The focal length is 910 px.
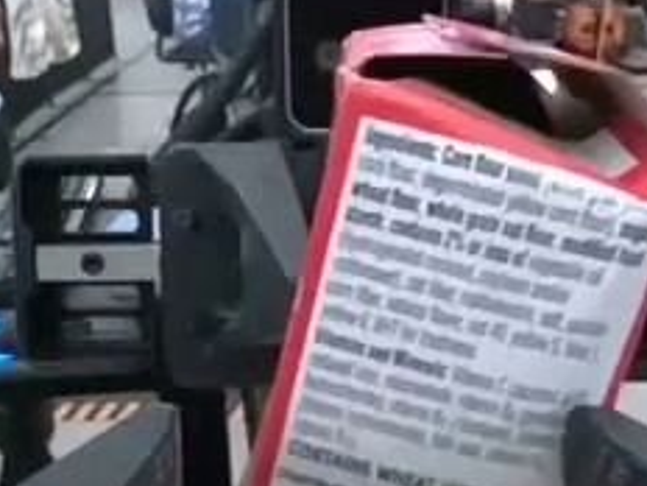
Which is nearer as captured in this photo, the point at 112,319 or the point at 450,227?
the point at 450,227

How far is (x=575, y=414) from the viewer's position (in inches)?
4.14

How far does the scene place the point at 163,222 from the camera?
25.3 centimetres

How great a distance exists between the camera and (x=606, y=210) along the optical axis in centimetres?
10.8

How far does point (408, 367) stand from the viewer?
0.375ft

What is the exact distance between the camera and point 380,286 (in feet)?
0.369

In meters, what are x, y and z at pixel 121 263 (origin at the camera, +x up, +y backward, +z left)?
(-0.006, -0.252, 0.057)

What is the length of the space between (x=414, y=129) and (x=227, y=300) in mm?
141

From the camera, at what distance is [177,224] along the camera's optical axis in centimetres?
25.0

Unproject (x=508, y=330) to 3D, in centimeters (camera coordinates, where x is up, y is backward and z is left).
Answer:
(-1.1, -11.2, -2.3)

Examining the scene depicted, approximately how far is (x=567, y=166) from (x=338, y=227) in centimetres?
2.8

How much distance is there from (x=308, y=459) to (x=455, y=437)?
2.0 cm

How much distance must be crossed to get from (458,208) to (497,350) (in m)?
0.019

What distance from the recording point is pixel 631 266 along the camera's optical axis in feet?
0.359

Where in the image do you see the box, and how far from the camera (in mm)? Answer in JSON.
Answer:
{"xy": [439, 400], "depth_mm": 115}

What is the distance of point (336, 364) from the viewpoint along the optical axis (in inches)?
4.53

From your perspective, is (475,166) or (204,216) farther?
(204,216)
